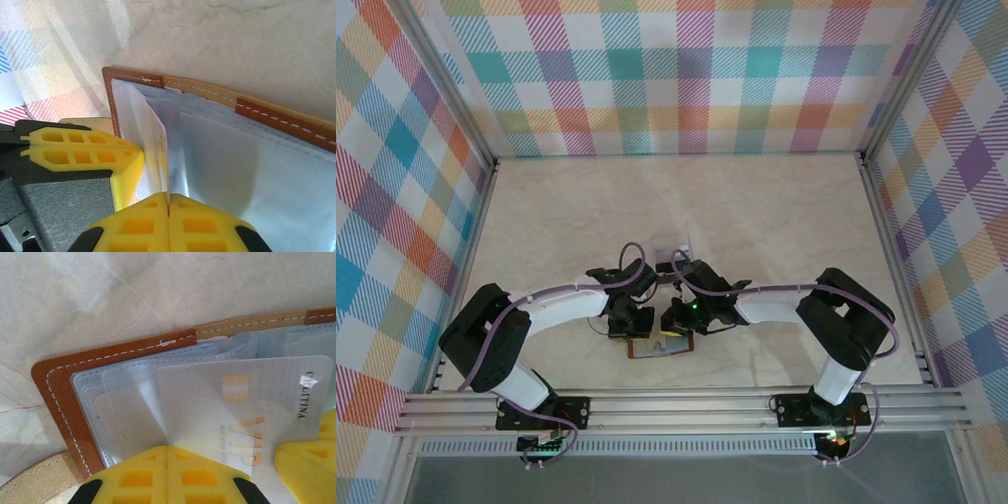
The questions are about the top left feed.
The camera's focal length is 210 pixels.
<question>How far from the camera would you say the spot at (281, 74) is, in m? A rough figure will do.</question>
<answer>0.06 metres.</answer>
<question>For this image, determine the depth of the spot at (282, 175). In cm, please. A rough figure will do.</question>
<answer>7 centimetres.</answer>
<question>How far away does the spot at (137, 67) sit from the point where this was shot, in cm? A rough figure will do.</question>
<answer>12 centimetres.</answer>
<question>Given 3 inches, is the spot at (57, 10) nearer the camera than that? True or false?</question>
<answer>False.</answer>
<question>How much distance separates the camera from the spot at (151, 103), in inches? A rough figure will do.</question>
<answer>4 inches.</answer>
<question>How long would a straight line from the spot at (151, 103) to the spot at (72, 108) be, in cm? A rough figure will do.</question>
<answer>16 centimetres.</answer>
